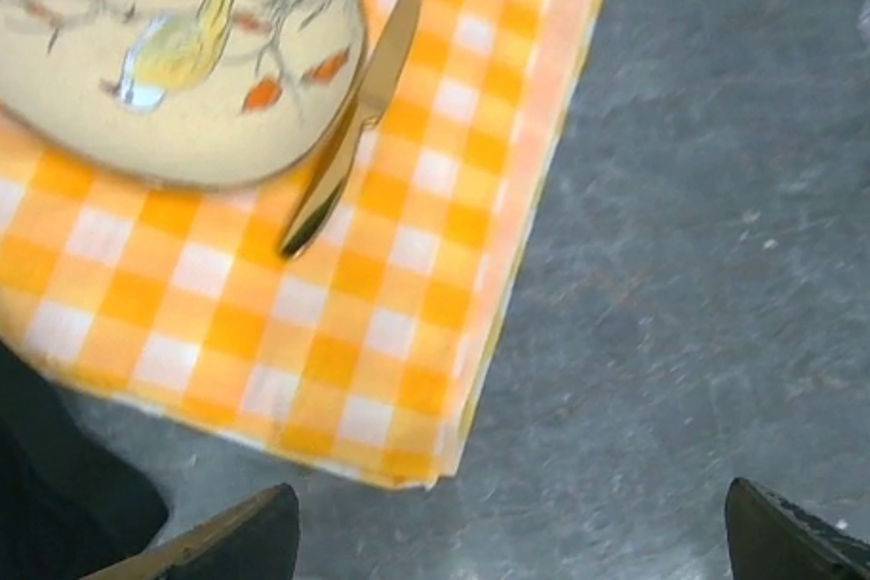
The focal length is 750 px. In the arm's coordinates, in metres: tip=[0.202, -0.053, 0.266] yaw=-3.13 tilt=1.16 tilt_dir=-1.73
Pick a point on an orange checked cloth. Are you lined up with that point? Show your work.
Orange checked cloth: at (337, 358)
Where the gripper would land if it went straight down: (334, 558)
Gap right in the image: about -0.005 m
Gap up in the image: about 0.104 m
Image right, in the arm's axes = (cos(yaw), sin(yaw)) = (cos(-3.13), sin(-3.13)) = (-1.000, -0.012)
Image up, in the arm's axes = (-sin(yaw), cos(yaw)) = (0.012, -1.000)
Move = gap right * image right + gap up * image up = -0.005 * (-1.000, -0.012) + 0.104 * (0.012, -1.000) = (0.006, -0.104) m
New position = tip + move = (0.202, -0.053) + (0.006, -0.104) = (0.208, -0.157) m
Distance to move = sqrt(0.006^2 + (-0.104)^2) = 0.104 m
Lined up (within 0.02 m)? 0.104 >= 0.02, so no
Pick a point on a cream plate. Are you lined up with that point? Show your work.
Cream plate: at (176, 63)
Where the gripper would land if it went straight down: (334, 558)
Gap right in the image: about -0.099 m
Gap up in the image: about 0.254 m
Image right, in the arm's axes = (cos(yaw), sin(yaw)) = (cos(-3.13), sin(-3.13)) = (-1.000, -0.012)
Image up, in the arm's axes = (-sin(yaw), cos(yaw)) = (0.012, -1.000)
Move = gap right * image right + gap up * image up = -0.099 * (-1.000, -0.012) + 0.254 * (0.012, -1.000) = (0.102, -0.253) m
New position = tip + move = (0.202, -0.053) + (0.102, -0.253) = (0.304, -0.306) m
Distance to move = sqrt(0.102^2 + (-0.253)^2) = 0.273 m
Lined up (within 0.02 m)? 0.273 >= 0.02, so no
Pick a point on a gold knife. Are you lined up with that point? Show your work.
Gold knife: at (379, 78)
Where the gripper would land if it went straight down: (334, 558)
Gap right in the image: about 0.009 m
Gap up in the image: about 0.277 m
Image right, in the arm's axes = (cos(yaw), sin(yaw)) = (cos(-3.13), sin(-3.13)) = (-1.000, -0.012)
Image up, in the arm's axes = (-sin(yaw), cos(yaw)) = (0.012, -1.000)
Move = gap right * image right + gap up * image up = 0.009 * (-1.000, -0.012) + 0.277 * (0.012, -1.000) = (-0.006, -0.277) m
New position = tip + move = (0.202, -0.053) + (-0.006, -0.277) = (0.196, -0.330) m
Distance to move = sqrt((-0.006)^2 + (-0.277)^2) = 0.277 m
Lined up (within 0.02 m)? 0.277 >= 0.02, so no
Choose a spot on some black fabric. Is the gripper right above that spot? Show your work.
Black fabric: at (19, 506)
Where the gripper would land if it went straight down: (334, 558)
Gap right in the image: about -0.133 m
Gap up in the image: about 0.017 m
Image right, in the arm's axes = (cos(yaw), sin(yaw)) = (cos(-3.13), sin(-3.13)) = (-1.000, -0.012)
Image up, in the arm's axes = (-sin(yaw), cos(yaw)) = (0.012, -1.000)
Move = gap right * image right + gap up * image up = -0.133 * (-1.000, -0.012) + 0.017 * (0.012, -1.000) = (0.133, -0.015) m
New position = tip + move = (0.202, -0.053) + (0.133, -0.015) = (0.335, -0.068) m
Distance to move = sqrt(0.133^2 + (-0.015)^2) = 0.134 m
Lined up (within 0.02 m)? 0.134 >= 0.02, so no
